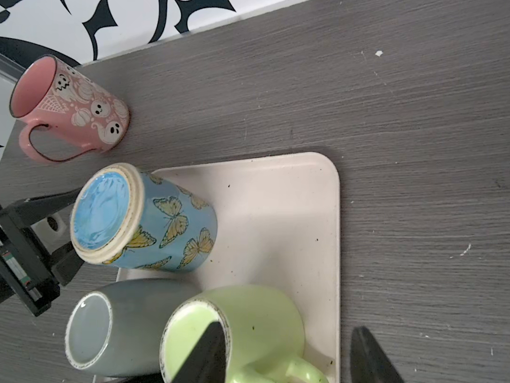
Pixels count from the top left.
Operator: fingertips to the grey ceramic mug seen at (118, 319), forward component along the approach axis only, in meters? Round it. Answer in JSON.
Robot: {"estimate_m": 0.11}
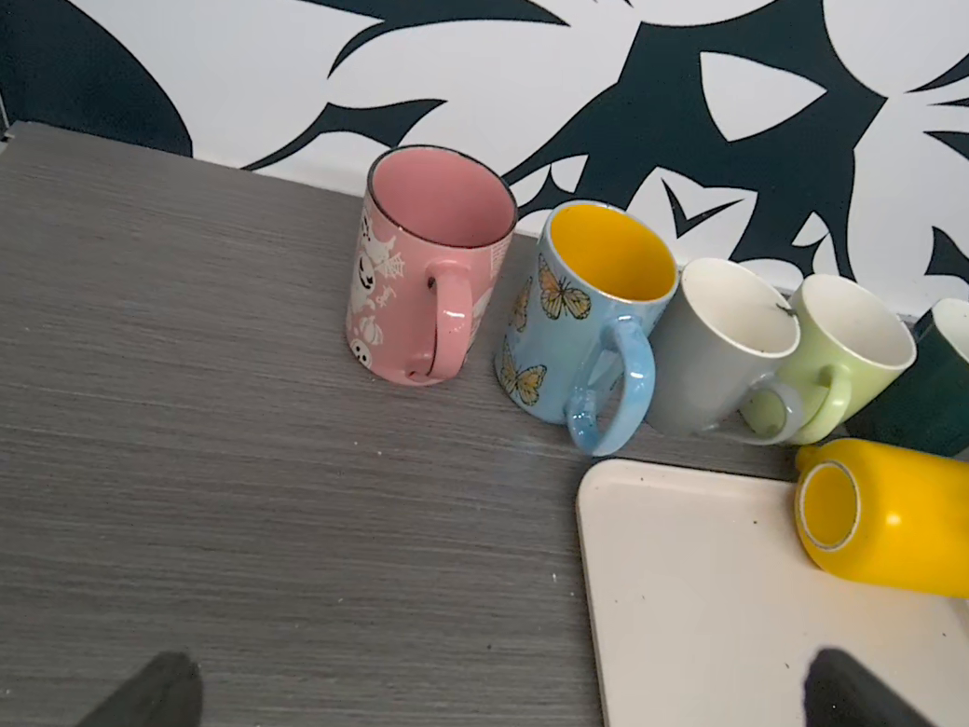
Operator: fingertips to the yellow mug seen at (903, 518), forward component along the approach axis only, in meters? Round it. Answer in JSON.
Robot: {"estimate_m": 0.21}
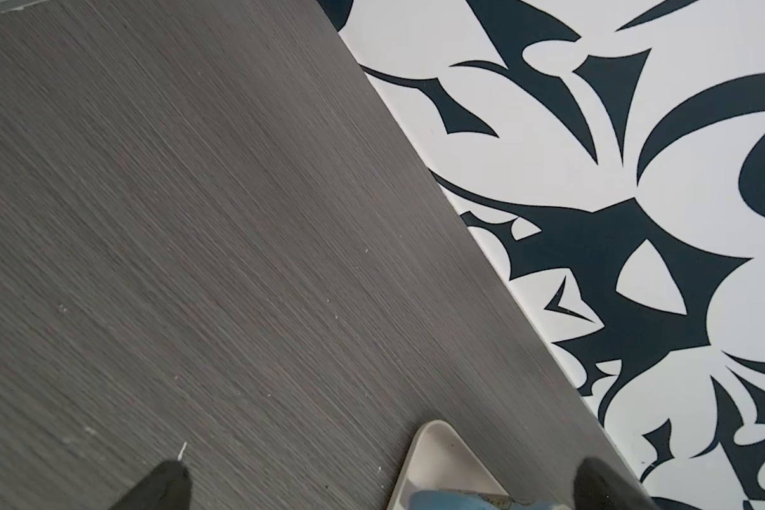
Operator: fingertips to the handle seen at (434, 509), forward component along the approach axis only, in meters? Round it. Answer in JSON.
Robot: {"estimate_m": 0.13}
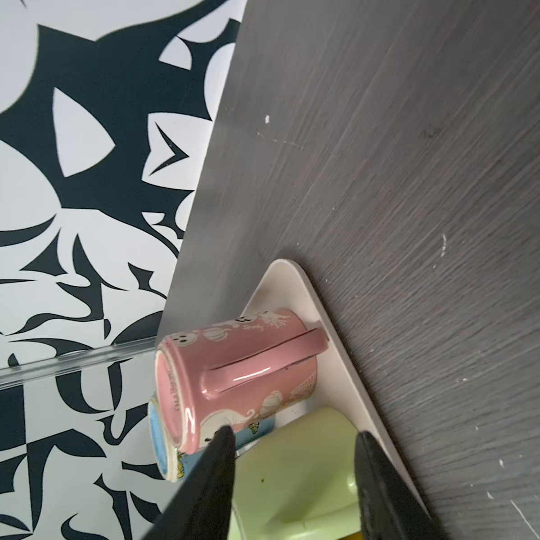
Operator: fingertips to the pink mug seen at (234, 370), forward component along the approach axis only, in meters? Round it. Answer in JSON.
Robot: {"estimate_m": 0.10}
